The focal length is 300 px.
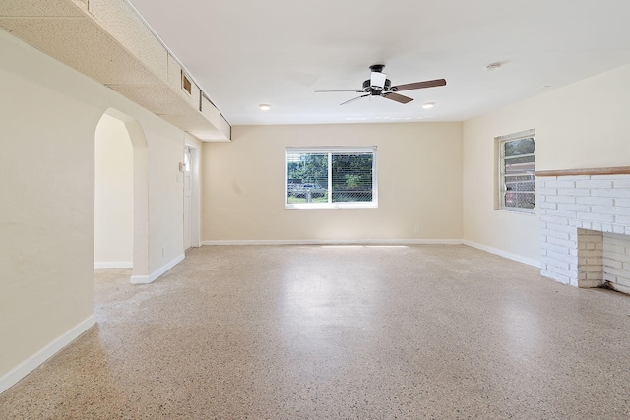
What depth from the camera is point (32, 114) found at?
6.39 feet

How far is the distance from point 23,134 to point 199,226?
437 centimetres

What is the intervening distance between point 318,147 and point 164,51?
3826 millimetres

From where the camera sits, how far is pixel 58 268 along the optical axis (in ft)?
7.23

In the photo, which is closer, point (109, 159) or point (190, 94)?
point (190, 94)

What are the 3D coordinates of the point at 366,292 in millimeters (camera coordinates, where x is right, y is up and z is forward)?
(568, -908, 3340)

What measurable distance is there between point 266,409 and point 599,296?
11.8ft

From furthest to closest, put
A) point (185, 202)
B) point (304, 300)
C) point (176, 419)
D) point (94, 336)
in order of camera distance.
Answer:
1. point (185, 202)
2. point (304, 300)
3. point (94, 336)
4. point (176, 419)

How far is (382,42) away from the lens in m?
2.75

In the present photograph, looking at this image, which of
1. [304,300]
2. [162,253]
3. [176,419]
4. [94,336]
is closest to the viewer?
[176,419]

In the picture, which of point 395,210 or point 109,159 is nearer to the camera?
point 109,159

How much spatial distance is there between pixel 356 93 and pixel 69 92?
3.20 meters

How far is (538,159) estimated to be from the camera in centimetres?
431

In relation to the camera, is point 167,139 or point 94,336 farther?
point 167,139

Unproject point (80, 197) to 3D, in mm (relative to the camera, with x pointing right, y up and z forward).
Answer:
(-1871, 102, 2424)

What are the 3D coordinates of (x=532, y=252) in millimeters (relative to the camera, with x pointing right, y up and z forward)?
(3181, -620, 4457)

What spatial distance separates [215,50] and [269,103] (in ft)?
5.84

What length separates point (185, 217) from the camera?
19.2 ft

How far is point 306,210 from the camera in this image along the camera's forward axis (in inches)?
249

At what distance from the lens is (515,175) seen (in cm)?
493

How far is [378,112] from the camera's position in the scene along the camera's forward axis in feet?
17.2

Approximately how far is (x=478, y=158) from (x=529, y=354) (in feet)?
14.5

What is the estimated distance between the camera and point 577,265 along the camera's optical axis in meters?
3.45
